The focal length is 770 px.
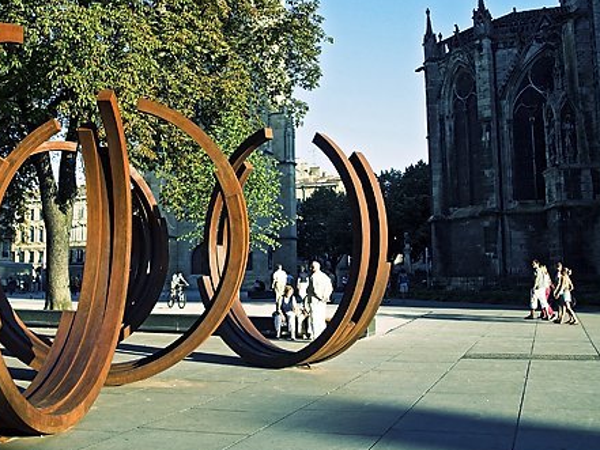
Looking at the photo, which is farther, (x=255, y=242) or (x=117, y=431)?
(x=255, y=242)

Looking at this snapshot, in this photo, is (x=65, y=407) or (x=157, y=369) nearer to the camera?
(x=65, y=407)

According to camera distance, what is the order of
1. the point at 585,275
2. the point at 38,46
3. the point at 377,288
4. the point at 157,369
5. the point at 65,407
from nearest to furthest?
the point at 65,407 < the point at 157,369 < the point at 377,288 < the point at 38,46 < the point at 585,275

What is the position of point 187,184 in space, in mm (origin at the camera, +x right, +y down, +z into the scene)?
(-3308, -1195, 22298)

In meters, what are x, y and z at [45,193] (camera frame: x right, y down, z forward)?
(-6.66, -0.82, 19.77)

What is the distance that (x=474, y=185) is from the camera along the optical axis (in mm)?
45293

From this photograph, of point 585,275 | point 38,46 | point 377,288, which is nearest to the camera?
point 377,288

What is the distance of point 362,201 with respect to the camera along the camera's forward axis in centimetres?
1165

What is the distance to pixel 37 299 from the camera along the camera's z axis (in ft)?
127

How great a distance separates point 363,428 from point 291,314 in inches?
345

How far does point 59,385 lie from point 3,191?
3.46 m

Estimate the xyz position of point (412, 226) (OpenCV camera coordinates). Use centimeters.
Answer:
(884, 9, 6093)

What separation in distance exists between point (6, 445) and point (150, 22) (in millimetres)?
13725

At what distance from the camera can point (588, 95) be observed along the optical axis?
3826cm

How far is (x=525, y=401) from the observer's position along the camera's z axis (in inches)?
343

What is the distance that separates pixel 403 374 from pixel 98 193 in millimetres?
5320

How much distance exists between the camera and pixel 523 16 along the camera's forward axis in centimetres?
4600

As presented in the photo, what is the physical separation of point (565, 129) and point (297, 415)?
3408 centimetres

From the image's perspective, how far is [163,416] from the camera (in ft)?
25.8

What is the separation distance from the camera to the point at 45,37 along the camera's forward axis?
53.2 ft

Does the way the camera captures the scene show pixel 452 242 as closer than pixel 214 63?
No

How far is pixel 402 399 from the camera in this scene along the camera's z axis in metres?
8.96

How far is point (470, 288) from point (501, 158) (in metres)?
7.51
